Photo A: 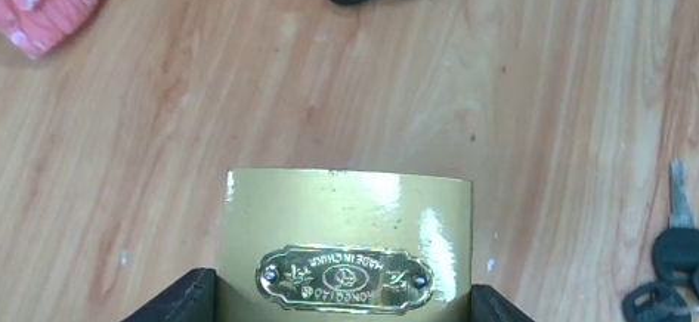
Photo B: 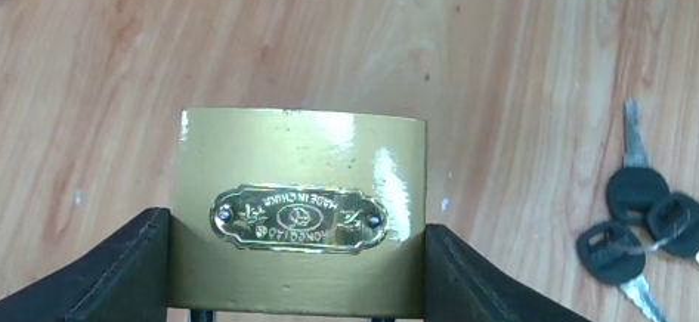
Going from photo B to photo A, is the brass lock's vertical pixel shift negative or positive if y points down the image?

positive

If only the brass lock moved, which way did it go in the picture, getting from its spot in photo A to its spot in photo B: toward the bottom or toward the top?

toward the top

